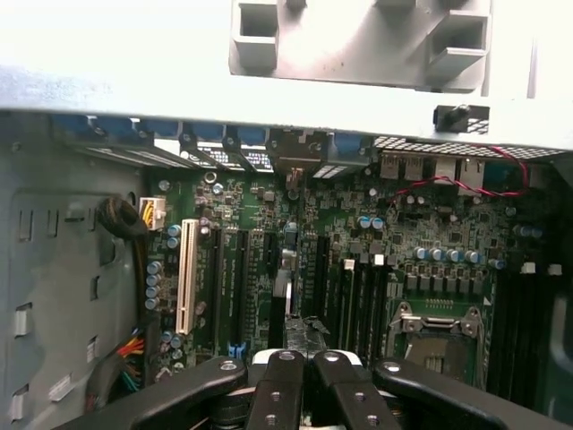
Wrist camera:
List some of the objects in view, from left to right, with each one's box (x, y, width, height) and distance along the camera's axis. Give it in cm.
1. black cable bundle: [84, 313, 76, 99]; 23.8 cm
2. black cable bundle: [98, 196, 50, 123]; 21.2 cm
3. white power connector: [139, 197, 28, 34]; 25.1 cm
4. green computer motherboard: [148, 169, 404, 219]; 27.5 cm

